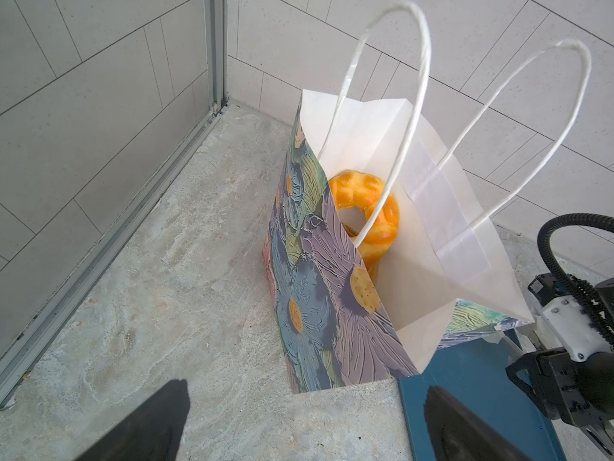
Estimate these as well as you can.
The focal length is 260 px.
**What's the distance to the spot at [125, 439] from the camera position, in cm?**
The spot at [125, 439] has a depth from the camera of 6.1 centimeters.

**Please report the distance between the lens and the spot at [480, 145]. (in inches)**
The spot at [480, 145] appears at a camera distance of 22.1 inches.

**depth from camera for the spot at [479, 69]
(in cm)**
From the lens, the spot at [479, 69] is about 47.0 centimeters away.

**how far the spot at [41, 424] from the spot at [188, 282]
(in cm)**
The spot at [188, 282] lies at a distance from the spot at [41, 424] of about 19.5 centimeters.

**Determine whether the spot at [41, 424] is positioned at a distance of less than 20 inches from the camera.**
Yes

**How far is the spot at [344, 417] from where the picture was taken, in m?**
Measured from the camera, the spot at [344, 417] is 0.342 meters away.

